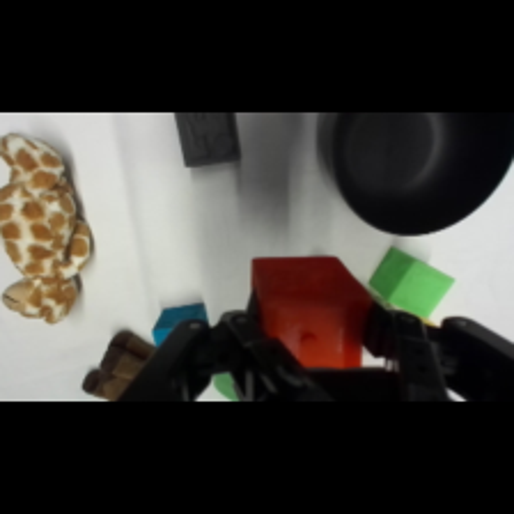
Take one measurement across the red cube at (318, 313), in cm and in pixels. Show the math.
Actual size ≈ 4.9 cm
Endpoints: (260, 313), (365, 313)
Size in pixels = 365 − 260 = 105 px
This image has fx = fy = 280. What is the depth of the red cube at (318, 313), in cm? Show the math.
Distance from the camera = focal length × actual size ÷ size in pixels = 280 × 4.9 ÷ 105 = 13.1 cm
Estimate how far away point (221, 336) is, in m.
0.111
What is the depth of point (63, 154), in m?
0.301
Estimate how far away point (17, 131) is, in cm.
29.3
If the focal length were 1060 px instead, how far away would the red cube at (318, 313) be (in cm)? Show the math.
Distance from the camera = focal length × actual size ÷ size in pixels = 1060 × 4.9 ÷ 105 = 49.5 cm
